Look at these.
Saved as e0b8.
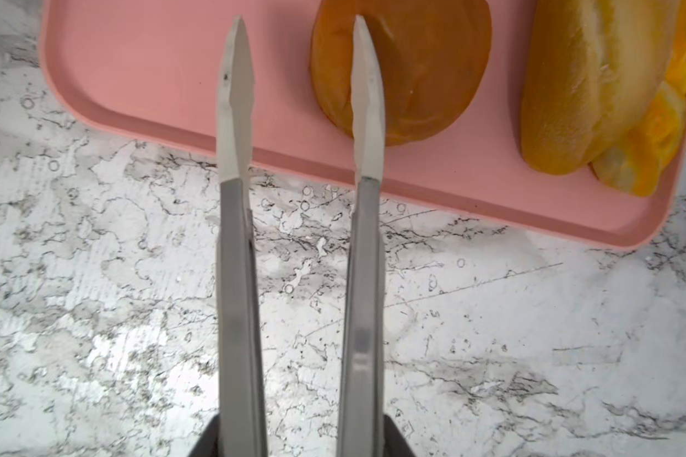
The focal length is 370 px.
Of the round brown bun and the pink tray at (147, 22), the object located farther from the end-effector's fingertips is the pink tray.
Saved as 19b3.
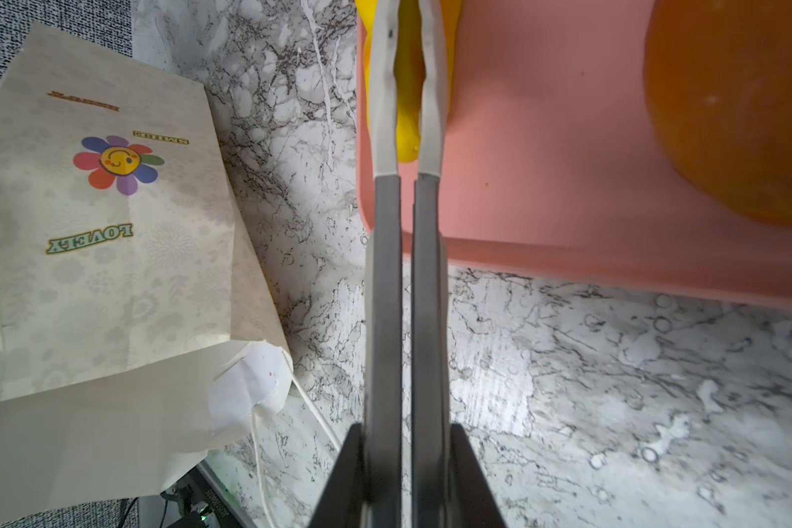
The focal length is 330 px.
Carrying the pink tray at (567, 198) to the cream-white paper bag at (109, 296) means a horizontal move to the left in the frame.
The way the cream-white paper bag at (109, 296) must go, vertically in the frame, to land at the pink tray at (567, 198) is up.
